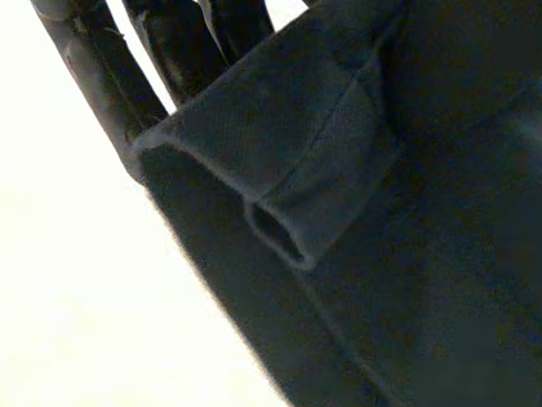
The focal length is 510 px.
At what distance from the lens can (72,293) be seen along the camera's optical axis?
0.546m

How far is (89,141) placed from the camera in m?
0.557

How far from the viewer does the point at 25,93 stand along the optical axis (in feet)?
1.790

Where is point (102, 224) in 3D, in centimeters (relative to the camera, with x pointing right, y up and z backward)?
(-18.1, -2.2, -55.5)

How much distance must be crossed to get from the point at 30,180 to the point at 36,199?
2.2 centimetres

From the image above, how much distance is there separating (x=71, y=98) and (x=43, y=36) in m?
0.075

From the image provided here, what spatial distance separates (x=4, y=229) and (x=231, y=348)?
0.893 ft

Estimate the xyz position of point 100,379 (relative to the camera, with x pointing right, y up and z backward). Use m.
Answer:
(-0.179, -0.184, -0.547)

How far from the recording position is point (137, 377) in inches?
21.85

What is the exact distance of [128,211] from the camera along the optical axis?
562mm

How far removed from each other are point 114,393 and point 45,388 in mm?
68

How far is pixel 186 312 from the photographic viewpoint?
0.570 m

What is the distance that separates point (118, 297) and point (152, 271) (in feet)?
0.146

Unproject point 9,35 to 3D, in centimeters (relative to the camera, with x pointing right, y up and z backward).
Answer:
(-28.1, 18.1, -54.5)

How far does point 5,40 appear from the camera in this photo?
0.544 meters

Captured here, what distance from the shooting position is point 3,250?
0.534 metres

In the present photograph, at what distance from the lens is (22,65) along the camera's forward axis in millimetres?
546
